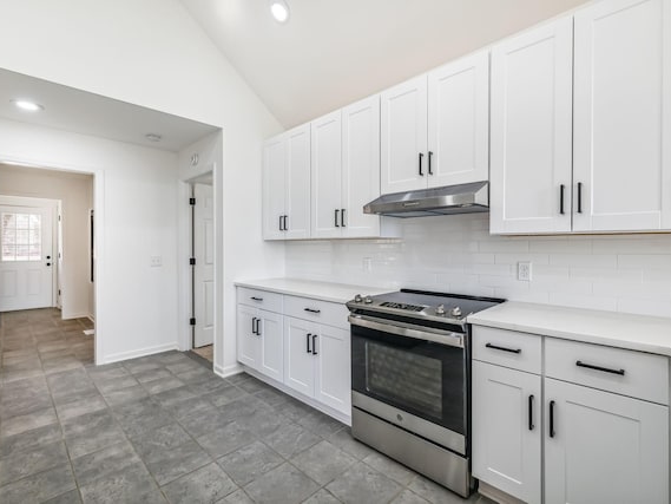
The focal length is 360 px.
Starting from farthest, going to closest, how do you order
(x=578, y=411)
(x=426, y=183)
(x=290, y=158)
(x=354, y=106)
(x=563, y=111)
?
(x=290, y=158)
(x=354, y=106)
(x=426, y=183)
(x=563, y=111)
(x=578, y=411)

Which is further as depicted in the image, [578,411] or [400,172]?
[400,172]

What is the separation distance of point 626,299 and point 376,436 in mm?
1564

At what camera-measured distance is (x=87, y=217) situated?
20.2ft

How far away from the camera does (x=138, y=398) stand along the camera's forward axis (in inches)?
115

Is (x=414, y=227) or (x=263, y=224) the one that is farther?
(x=263, y=224)

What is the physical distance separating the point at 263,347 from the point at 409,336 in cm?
161

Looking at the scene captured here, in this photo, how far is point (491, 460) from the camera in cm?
173

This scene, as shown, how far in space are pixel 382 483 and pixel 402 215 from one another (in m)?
1.66

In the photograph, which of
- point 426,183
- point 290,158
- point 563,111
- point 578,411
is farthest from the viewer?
point 290,158

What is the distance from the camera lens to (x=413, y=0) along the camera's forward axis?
7.49ft

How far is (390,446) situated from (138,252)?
11.1ft

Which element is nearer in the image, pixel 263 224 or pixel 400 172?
pixel 400 172

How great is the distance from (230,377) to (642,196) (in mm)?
3291

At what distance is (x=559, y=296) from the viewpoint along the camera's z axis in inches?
81.4

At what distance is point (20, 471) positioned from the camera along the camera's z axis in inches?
77.9

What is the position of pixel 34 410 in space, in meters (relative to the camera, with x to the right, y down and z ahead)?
(-2.32, 1.22, 2.70)

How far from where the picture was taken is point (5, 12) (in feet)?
7.52

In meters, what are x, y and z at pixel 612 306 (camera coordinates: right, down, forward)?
(1.46, 0.29, 1.90)

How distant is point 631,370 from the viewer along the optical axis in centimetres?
135

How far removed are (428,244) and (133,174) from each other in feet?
10.9

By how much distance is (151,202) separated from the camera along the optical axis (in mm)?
4068

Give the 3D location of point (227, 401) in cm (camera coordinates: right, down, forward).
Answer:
(-88, 121, 287)
